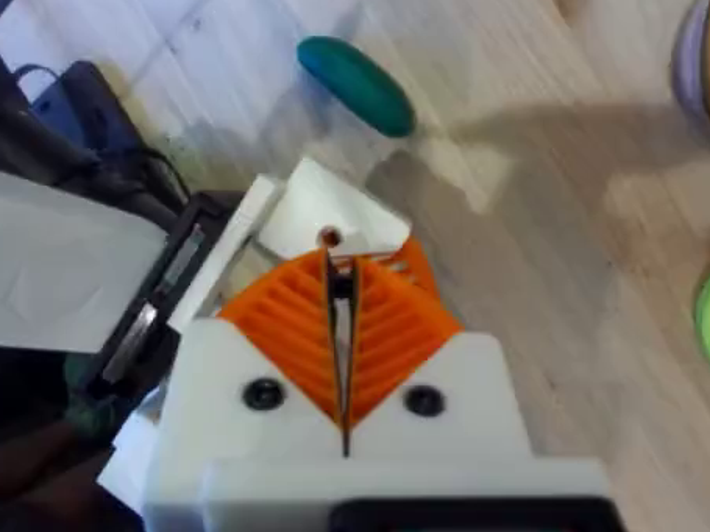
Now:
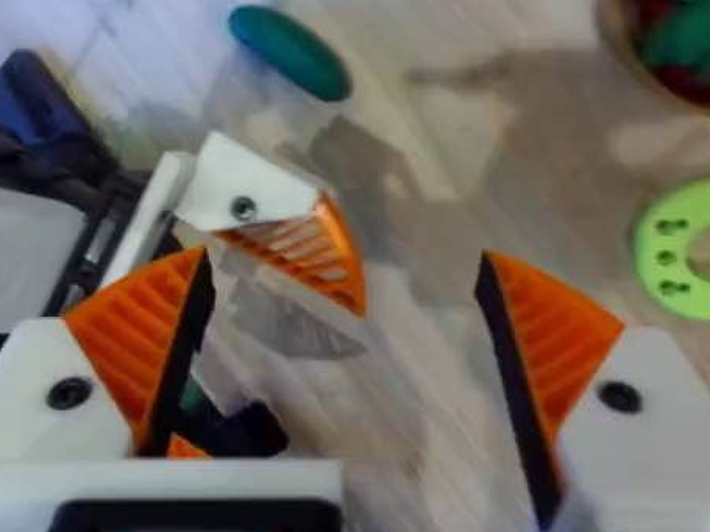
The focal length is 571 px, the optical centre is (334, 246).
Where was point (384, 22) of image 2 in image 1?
[454, 63]
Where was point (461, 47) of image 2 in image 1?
[531, 94]
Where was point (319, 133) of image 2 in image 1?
[377, 166]
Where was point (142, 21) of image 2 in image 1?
[208, 42]
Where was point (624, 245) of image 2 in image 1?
[688, 308]
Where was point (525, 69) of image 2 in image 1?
[595, 121]
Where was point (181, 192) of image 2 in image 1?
[267, 217]
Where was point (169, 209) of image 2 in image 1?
[253, 234]
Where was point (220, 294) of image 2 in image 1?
hidden
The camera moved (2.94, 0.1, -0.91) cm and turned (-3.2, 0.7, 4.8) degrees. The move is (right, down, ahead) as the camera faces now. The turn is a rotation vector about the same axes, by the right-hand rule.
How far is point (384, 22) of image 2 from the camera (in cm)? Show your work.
In image 1: (454, 63)
Lens distortion: small
With the camera's turn undone = (454, 63) rotated by (3.2, -0.7, -4.8) degrees = (432, 18)
Shift in x = 432 - 384 = 48 px
Pixels from centre = 432 - 334 = 98 px
Depth = (focal length * move right - pixels from centre * move ahead) / shift = (571 * 2.94 - 98 * (-0.91)) / 48 = (1678.74 - (-89.18)) / 48 = 1767.92 / 48 = 36.8 cm
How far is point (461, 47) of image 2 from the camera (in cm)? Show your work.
In image 1: (531, 94)
Lens distortion: small
With the camera's turn undone = (531, 94) rotated by (3.2, -0.7, -4.8) degrees = (512, 44)
Shift in x = 512 - 461 = 51 px
Pixels from centre = 512 - 334 = 178 px
Depth = (focal length * move right - pixels from centre * move ahead) / shift = (571 * 2.94 - 178 * (-0.91)) / 51 = (1678.74 - (-161.98)) / 51 = 1840.72 / 51 = 36.1 cm
